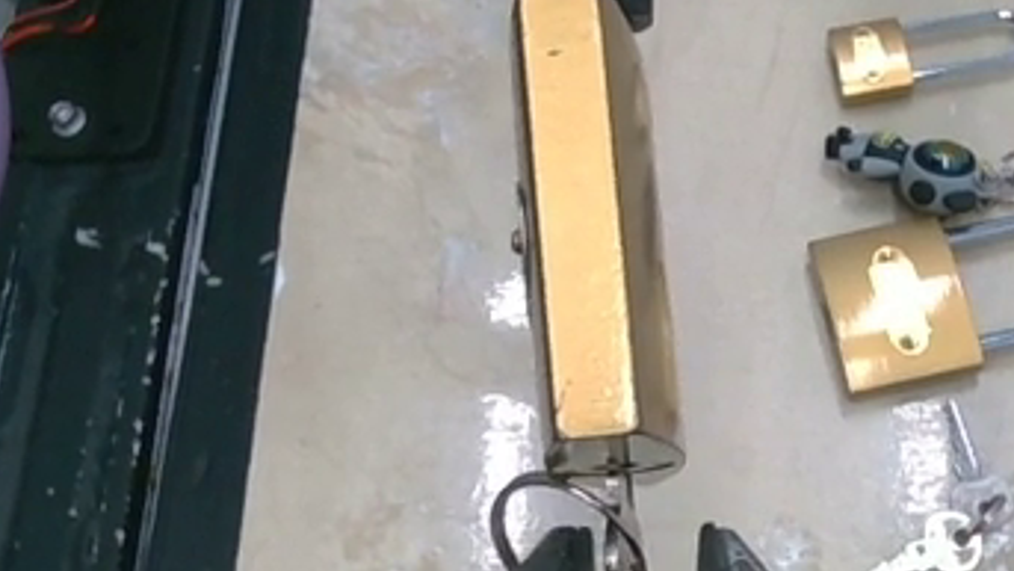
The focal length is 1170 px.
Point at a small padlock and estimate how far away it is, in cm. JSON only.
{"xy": [897, 303], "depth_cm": 38.2}
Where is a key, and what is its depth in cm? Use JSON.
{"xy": [956, 554], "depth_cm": 36.7}
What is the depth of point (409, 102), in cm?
44.9
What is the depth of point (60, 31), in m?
0.465
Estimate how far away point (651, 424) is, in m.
0.122
